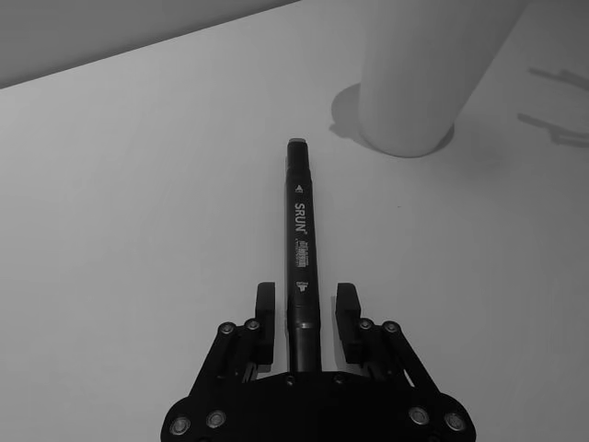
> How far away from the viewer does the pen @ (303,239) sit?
18.0 centimetres
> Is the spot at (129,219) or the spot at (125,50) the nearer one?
The spot at (129,219)
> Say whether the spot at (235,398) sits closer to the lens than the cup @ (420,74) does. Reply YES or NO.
YES
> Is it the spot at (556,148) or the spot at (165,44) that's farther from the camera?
The spot at (165,44)
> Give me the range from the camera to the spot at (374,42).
20.1 centimetres
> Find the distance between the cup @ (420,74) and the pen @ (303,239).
10.9 centimetres
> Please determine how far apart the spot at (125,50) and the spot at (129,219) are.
20.8 centimetres
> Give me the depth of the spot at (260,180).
22.7 centimetres
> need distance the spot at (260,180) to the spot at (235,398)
14.1 centimetres
